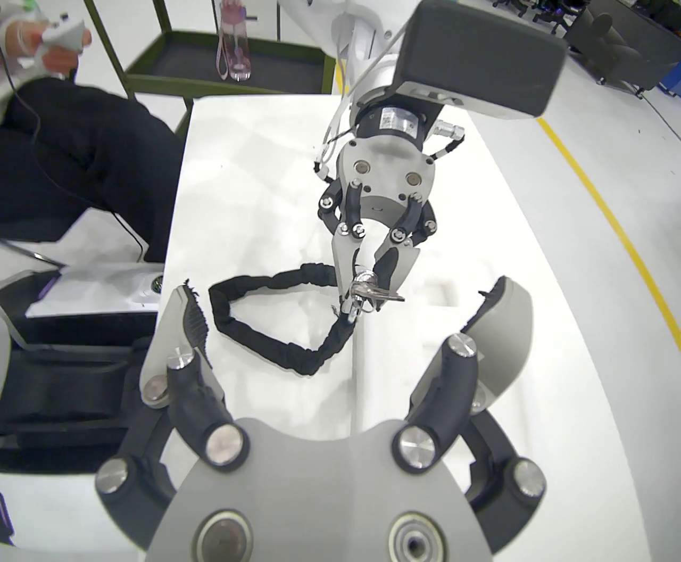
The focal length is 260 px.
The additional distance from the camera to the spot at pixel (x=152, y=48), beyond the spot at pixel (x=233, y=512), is 71.1 cm.
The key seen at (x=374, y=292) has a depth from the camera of 17.2 cm.
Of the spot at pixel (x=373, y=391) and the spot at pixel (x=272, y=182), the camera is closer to the spot at pixel (x=373, y=391).
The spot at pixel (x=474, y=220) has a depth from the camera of 43.2 cm.
